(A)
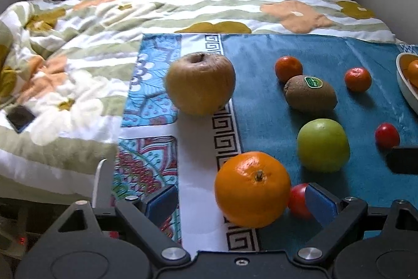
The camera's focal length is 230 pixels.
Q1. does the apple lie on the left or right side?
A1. Right.

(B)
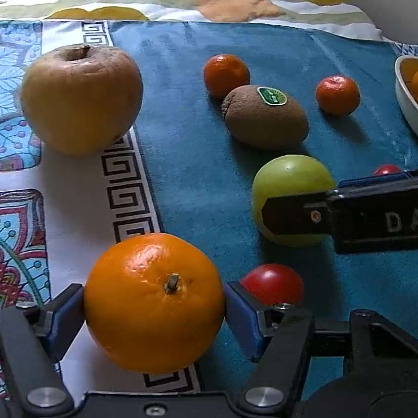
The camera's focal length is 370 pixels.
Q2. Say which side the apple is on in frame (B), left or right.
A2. Left.

